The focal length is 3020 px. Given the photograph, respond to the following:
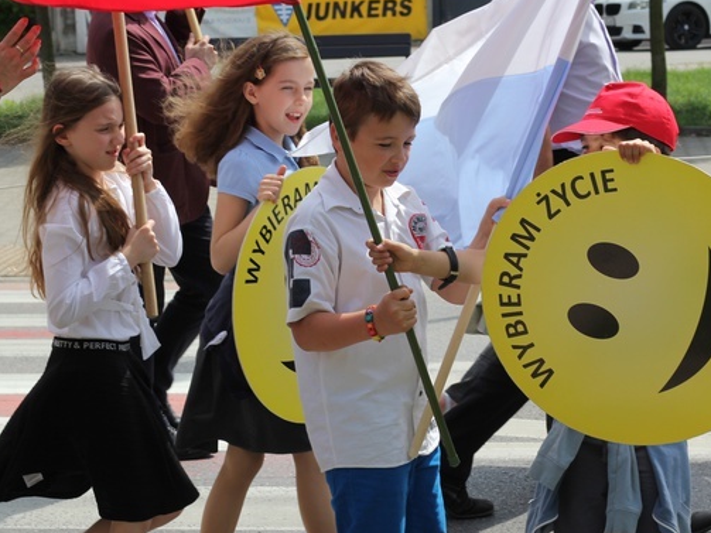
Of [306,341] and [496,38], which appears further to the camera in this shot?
[496,38]

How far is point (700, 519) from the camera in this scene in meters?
10.4

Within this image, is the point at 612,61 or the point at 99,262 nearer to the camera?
the point at 99,262

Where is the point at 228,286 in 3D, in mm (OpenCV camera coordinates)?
(-384, 60, 9122)

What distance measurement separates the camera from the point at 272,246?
8706 mm

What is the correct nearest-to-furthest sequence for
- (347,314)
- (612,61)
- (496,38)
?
(347,314) < (496,38) < (612,61)

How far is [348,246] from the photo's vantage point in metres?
7.04

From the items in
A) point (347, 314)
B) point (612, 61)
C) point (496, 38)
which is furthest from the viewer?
point (612, 61)

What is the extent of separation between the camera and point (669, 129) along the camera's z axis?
24.1ft

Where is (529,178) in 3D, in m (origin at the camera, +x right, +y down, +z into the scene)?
(0.45, -0.22, 7.74)

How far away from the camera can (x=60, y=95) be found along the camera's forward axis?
8439mm

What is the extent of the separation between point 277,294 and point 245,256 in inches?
6.4

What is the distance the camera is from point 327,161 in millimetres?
20097

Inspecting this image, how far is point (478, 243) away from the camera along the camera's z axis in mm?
7692

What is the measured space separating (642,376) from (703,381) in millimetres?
138

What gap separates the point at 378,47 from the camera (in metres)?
31.1

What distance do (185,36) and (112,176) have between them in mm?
4907

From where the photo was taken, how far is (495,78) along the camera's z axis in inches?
320

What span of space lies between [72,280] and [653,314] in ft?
6.34

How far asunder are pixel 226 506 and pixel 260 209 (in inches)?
36.6

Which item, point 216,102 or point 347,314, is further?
point 216,102

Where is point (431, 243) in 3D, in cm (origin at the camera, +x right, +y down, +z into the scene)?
(19, -6, 746)

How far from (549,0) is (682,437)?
1710 mm
